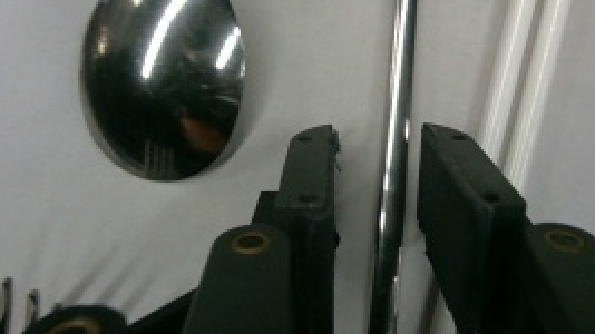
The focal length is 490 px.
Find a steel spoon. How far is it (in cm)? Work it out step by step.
Location: (163, 47)
Endpoints: (86, 36), (231, 15)
Span in pixels = √((231 − 86)² + (36 − 15)²) = 147 px
True span ≈ 3.2 cm
Distance = focal length × true span ÷ span in pixels = 490 × 3.2 ÷ 147 = 10.7 cm
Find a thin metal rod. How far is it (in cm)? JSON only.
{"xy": [386, 277], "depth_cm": 10.9}
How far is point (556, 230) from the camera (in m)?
0.071
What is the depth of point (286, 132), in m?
0.114
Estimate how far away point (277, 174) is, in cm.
11.2
